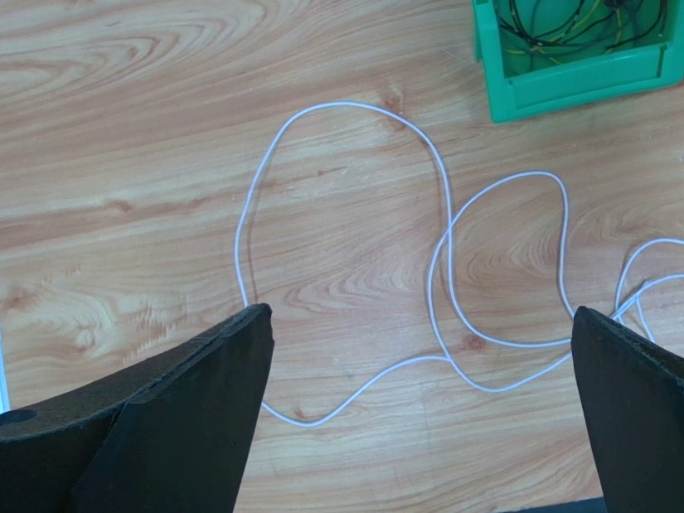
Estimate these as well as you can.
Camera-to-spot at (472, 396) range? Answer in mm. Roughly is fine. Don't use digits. three hundred fifty-five millimetres
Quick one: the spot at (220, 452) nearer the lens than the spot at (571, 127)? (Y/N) Y
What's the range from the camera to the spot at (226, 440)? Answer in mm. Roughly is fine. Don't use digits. one hundred nineteen millimetres
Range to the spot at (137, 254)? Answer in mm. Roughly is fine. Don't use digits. four hundred seventeen millimetres
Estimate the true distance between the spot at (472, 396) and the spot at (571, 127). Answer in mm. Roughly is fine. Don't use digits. one hundred ninety-four millimetres
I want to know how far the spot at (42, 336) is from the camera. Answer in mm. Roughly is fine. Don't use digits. four hundred thirty-three millimetres
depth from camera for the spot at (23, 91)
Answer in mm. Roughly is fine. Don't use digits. four hundred forty-three millimetres
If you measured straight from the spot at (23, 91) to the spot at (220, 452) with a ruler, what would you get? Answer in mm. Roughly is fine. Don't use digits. four hundred twenty-four millimetres
